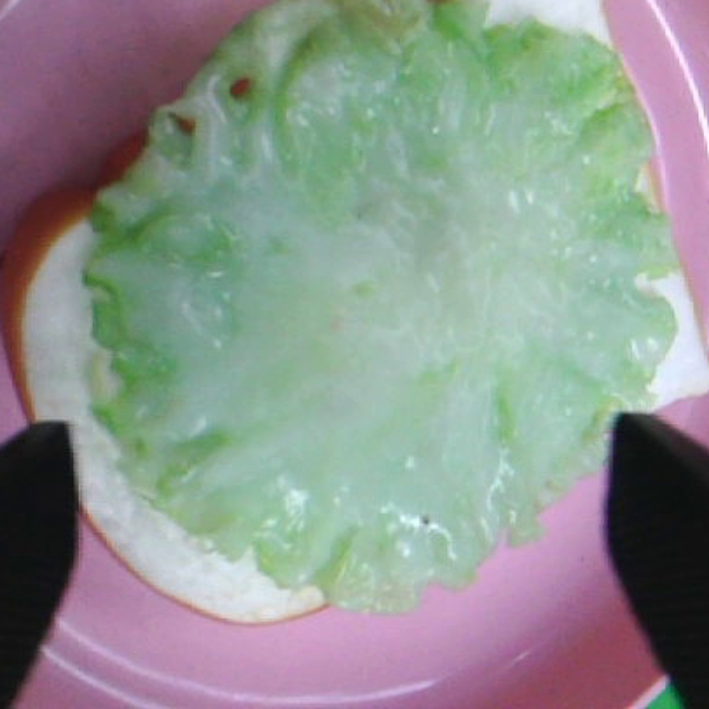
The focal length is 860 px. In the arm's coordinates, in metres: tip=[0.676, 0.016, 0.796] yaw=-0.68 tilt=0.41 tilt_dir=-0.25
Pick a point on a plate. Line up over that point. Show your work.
Plate: pixel (32, 14)
Going straight down, the gripper lands at: (271, 400)
Error right in the image ≈ -0.035 m
Error up in the image ≈ 0.063 m
Image right, in the arm's axes = (cos(yaw), sin(yaw)) = (cos(-0.68), sin(-0.68)) = (0.778, -0.629)
Image up, in the arm's axes = (-sin(yaw), cos(yaw)) = (0.629, 0.778)
Move = error right * image right + error up * image up = -0.035 * (0.778, -0.629) + 0.063 * (0.629, 0.778) = (0.012, 0.071) m
Target = tip + move = (0.676, 0.016) + (0.012, 0.071) = (0.688, 0.087) m
Distance to move = sqrt(0.012^2 + 0.071^2) = 0.072 m
Lined up before moving (within 0.02 m)? 0.072 >= 0.02, so no
